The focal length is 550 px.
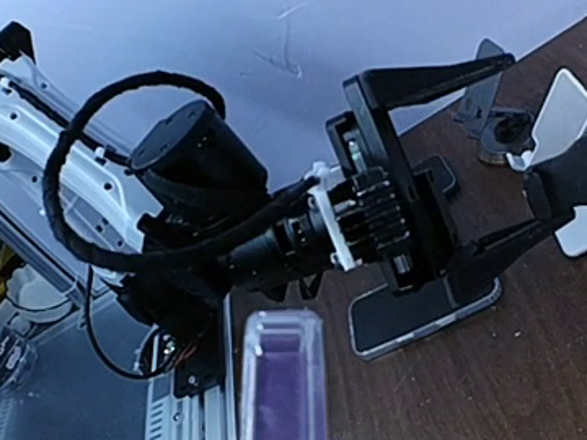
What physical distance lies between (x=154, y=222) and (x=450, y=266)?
7.76 inches

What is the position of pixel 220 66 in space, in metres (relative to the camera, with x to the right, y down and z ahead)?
(-0.097, -0.204, 0.713)

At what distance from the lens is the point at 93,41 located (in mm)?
669

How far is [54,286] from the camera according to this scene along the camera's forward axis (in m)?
0.879

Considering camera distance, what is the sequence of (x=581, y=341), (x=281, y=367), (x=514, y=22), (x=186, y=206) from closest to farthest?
1. (x=281, y=367)
2. (x=186, y=206)
3. (x=581, y=341)
4. (x=514, y=22)

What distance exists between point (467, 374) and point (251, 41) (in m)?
0.488

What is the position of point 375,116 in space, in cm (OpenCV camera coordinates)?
(4.1, -5.2, 27.2)

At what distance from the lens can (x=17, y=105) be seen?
0.371m

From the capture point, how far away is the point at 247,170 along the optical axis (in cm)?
31.5

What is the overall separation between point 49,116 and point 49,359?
60.9cm

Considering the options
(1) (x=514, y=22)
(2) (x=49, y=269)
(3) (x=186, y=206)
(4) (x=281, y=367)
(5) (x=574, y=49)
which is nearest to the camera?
(4) (x=281, y=367)

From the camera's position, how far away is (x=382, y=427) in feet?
1.486

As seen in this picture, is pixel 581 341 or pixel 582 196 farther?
pixel 581 341

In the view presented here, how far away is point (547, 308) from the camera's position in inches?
17.16

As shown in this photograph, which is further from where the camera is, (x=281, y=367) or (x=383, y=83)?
(x=383, y=83)

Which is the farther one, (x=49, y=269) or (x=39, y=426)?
(x=49, y=269)

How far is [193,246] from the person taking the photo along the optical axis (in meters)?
0.346

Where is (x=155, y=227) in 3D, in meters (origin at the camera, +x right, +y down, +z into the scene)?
(-0.093, 0.006, 0.368)

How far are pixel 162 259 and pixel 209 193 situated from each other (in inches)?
2.89

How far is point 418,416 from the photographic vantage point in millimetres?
441

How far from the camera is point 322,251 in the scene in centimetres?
31.3

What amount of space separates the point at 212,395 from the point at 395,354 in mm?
218

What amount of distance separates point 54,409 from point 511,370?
2.090 feet
